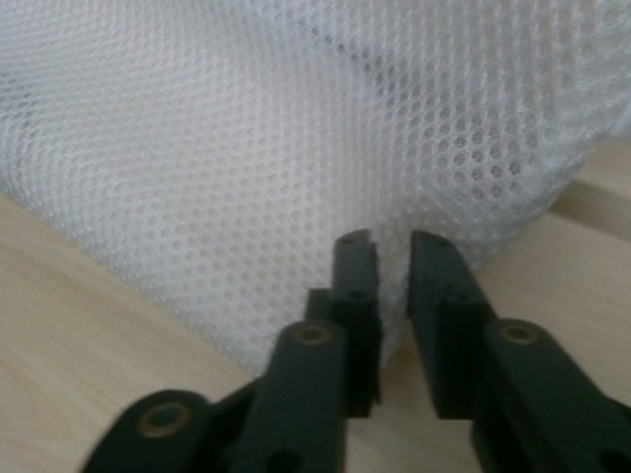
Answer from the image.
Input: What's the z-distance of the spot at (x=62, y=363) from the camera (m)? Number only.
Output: 0.171
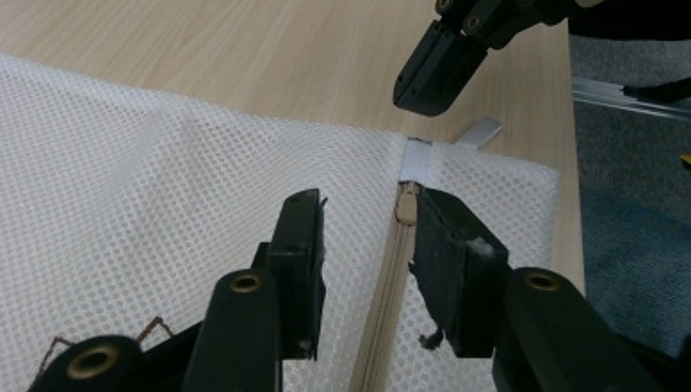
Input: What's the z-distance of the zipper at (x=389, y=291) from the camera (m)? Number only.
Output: 0.170
